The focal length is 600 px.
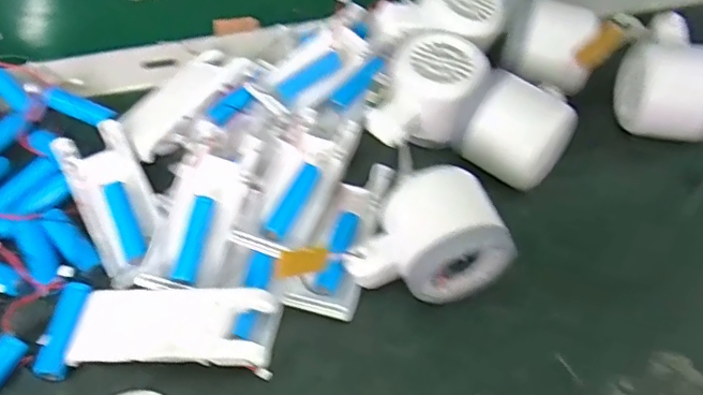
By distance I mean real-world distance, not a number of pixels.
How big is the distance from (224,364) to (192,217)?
3.47 inches

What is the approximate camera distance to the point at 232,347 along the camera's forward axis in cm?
29.9

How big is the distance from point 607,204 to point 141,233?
284 millimetres

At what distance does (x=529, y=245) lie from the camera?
36.2 cm

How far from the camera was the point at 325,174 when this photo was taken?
0.368 m

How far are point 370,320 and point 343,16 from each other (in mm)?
219

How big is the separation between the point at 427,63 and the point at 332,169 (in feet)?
0.291

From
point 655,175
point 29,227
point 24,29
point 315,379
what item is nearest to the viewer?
point 315,379

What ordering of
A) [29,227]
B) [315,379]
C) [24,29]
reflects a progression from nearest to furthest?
[315,379] → [29,227] → [24,29]

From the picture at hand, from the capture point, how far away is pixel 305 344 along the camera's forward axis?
0.327 meters

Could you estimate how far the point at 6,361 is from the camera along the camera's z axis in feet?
1.021

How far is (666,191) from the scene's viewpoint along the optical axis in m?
0.383

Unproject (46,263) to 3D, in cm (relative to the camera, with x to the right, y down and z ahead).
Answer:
(-17.3, 3.7, 34.3)

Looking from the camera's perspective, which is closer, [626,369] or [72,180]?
[626,369]

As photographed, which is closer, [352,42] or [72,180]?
[72,180]

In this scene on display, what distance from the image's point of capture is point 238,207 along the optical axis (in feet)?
1.176

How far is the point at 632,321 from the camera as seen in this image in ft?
1.107

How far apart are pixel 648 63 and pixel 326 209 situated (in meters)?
0.225

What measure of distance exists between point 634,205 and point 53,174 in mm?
362

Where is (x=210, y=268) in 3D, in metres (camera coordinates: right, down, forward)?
(-0.080, 0.041, 0.343)

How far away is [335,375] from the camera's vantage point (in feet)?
1.041

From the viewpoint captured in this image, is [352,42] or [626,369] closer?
[626,369]

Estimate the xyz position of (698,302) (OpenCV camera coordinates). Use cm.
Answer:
(19.7, 5.9, 34.4)
